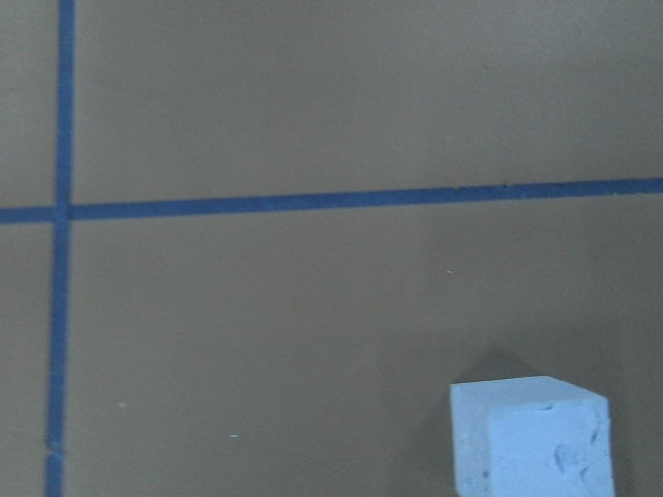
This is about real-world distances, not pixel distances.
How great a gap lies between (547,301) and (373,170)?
134 millimetres

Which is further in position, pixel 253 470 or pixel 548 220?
pixel 548 220

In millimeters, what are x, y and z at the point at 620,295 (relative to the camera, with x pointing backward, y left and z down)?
(-297, -178, 27)

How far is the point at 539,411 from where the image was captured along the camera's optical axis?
223 millimetres

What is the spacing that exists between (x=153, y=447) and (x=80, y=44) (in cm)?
24.9

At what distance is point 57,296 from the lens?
28.4 centimetres

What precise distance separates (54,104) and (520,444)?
0.32 m

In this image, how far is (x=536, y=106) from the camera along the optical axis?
12.06 inches

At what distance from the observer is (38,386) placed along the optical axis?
27.8 centimetres

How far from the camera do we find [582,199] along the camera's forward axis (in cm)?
30.2

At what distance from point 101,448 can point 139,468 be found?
0.081 feet

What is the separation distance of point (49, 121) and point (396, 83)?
0.707ft

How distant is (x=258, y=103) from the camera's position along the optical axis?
11.83 inches

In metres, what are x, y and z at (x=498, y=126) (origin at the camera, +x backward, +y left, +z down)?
(-0.304, -0.105, -0.079)

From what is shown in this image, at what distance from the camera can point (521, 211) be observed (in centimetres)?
30.0

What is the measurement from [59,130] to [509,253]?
28.6 centimetres

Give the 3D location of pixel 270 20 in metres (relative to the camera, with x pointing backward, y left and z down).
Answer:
(-0.305, 0.039, -0.146)

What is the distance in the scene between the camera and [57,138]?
29.3 centimetres

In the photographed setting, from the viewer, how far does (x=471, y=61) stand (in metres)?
0.31
